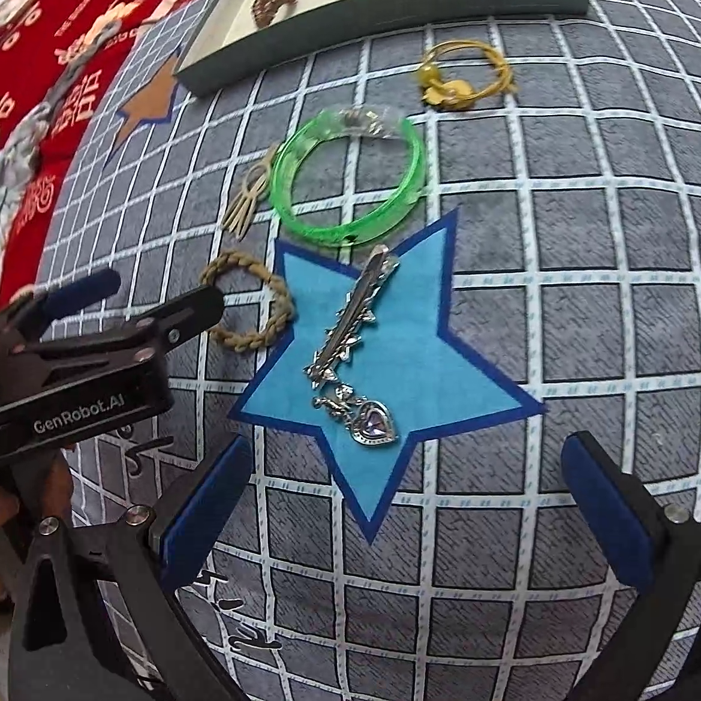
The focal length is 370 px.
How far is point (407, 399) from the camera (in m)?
0.142
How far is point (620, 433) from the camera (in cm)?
12.0
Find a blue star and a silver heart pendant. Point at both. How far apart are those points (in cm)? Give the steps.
Blue star: pixel (436, 385), depth ≈ 14.0 cm
Silver heart pendant: pixel (373, 429), depth ≈ 14.1 cm
Offset across the image ≈ 3.0 cm
Depth offset = 14.1 - 14.0 = 0.1 cm
Straight-line distance = sqrt(offset across the image^2 + depth offset^2) = sqrt(3.0^2 + 0.1^2) = 3.0 cm
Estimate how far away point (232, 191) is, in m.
0.180
